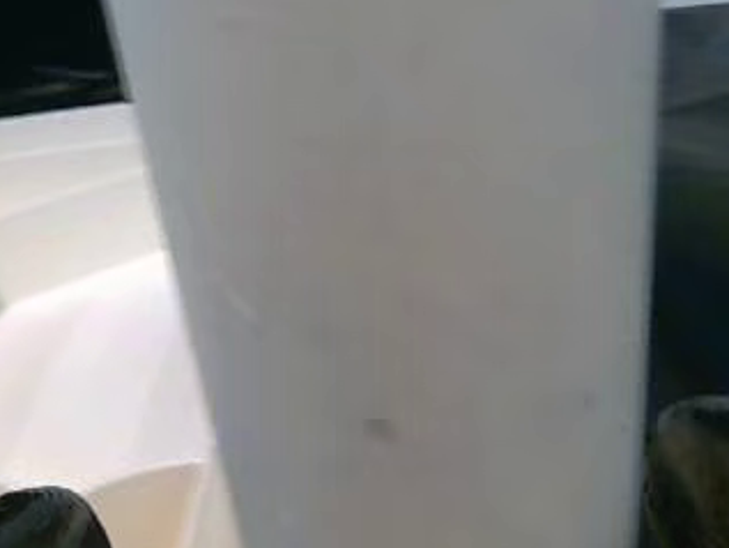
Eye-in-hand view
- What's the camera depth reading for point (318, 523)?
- 62 mm
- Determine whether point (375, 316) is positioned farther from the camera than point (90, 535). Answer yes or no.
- no
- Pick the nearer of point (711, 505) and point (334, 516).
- point (334, 516)
